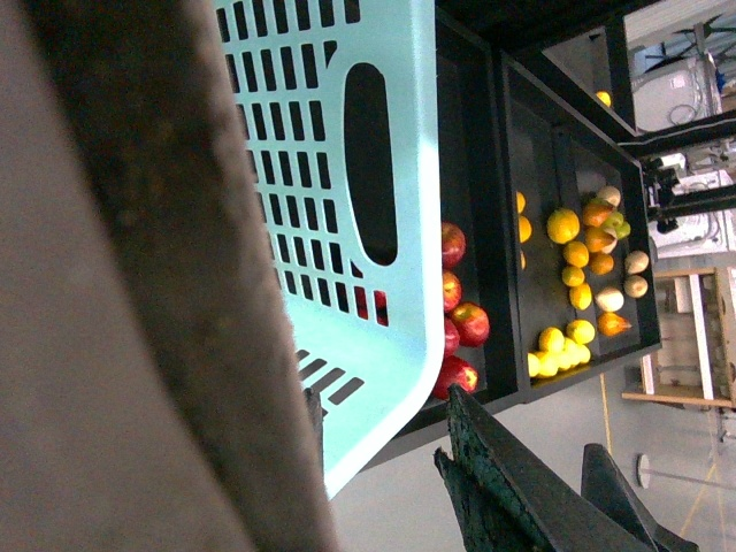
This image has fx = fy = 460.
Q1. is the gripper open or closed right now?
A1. it looks open

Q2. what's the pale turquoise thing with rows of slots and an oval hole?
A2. it's a plastic basket.

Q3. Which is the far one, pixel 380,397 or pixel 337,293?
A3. pixel 337,293

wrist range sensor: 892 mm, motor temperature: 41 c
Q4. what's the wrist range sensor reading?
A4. the wrist range sensor reads 892 mm.

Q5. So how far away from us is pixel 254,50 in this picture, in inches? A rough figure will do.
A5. 10 inches

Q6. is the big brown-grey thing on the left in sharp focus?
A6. no, it's blurry.

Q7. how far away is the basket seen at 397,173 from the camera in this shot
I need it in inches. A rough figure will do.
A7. 9 inches

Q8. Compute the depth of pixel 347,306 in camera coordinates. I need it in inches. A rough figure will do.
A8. 11 inches

